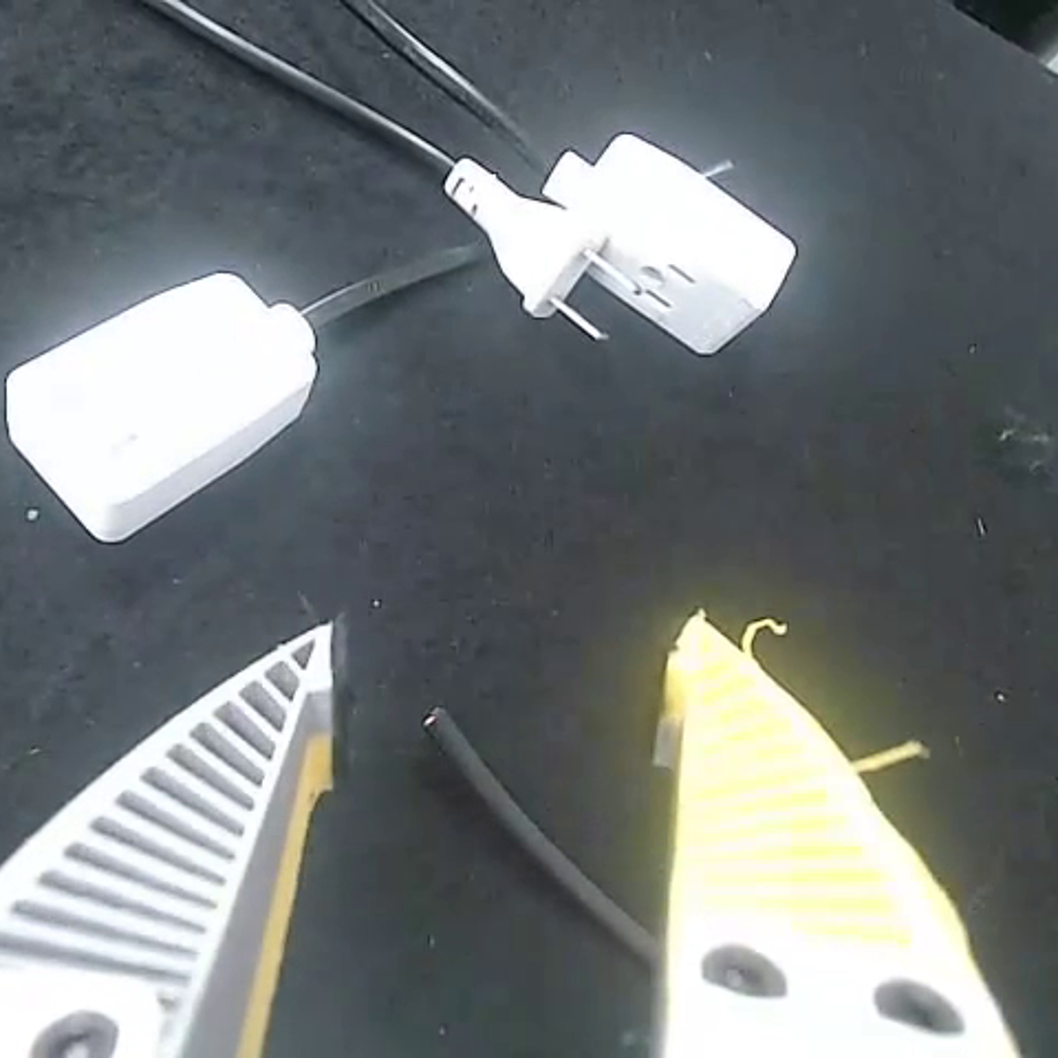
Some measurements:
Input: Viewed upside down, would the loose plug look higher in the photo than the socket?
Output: no
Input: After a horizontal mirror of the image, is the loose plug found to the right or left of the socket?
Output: left
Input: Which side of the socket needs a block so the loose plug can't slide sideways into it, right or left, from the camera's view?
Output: right
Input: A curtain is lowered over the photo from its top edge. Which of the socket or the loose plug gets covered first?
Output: the loose plug
